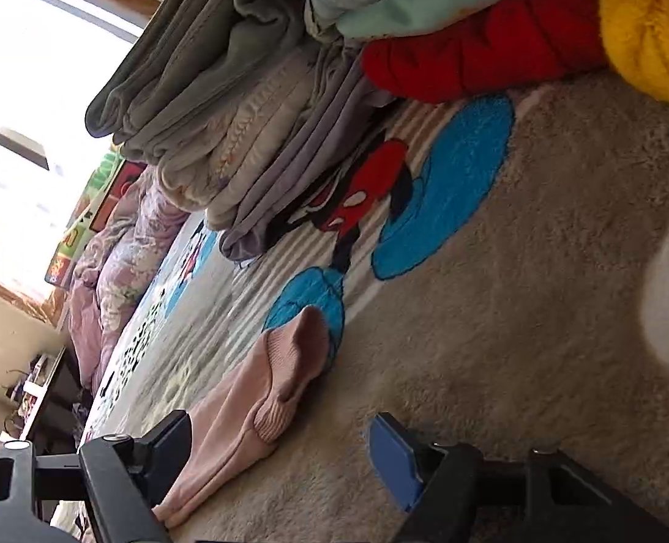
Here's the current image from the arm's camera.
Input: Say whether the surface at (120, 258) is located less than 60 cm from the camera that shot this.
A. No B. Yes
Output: A
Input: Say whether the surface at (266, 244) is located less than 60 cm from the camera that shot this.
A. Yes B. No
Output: A
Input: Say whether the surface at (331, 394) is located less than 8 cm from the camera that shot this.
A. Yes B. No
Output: B
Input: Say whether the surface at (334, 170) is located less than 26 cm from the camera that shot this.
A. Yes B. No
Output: B
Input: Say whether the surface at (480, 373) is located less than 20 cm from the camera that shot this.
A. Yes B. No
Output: A
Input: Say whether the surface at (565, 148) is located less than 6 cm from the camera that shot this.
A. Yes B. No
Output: B
